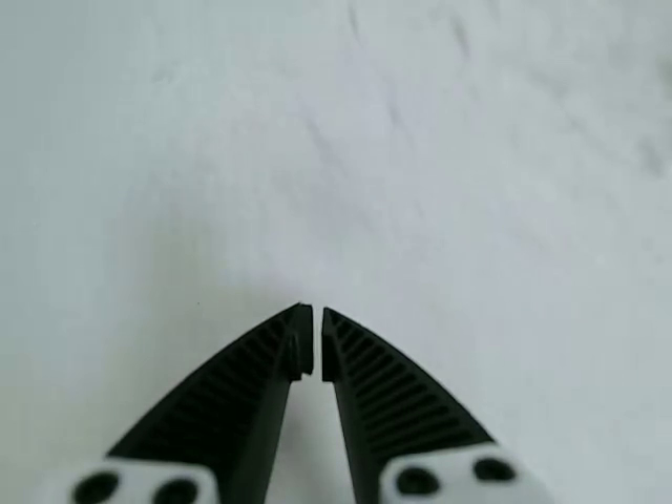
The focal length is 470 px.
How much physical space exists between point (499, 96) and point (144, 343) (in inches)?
6.62

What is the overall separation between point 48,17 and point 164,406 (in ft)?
0.836

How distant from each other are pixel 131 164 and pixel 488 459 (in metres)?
0.195

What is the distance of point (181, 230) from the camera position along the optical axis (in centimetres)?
20.1

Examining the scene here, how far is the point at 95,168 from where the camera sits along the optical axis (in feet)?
0.728

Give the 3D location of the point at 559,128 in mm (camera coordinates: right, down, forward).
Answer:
(75, -41, 159)

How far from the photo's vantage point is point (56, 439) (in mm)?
203

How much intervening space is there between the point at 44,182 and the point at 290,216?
0.434 ft

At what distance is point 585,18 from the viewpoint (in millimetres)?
163

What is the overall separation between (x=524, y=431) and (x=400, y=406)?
7.6cm

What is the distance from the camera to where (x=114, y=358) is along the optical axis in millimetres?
200

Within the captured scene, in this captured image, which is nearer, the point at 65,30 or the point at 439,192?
the point at 439,192

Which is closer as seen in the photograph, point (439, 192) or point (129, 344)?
point (439, 192)

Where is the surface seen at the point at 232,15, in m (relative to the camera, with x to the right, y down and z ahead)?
(-0.046, -0.106, 0.212)

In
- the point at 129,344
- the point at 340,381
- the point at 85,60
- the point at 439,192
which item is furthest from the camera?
the point at 85,60

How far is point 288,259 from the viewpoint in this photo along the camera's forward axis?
18.3 centimetres

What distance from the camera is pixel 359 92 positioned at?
0.186 m

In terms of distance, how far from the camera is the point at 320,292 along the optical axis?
0.579ft

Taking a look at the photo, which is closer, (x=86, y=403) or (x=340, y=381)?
(x=340, y=381)

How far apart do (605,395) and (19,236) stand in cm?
25.3

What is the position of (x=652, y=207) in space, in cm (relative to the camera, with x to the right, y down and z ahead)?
(9.7, -1.4, 14.6)

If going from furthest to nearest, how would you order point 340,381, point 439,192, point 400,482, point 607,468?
point 439,192 > point 607,468 > point 340,381 > point 400,482

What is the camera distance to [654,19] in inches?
6.15
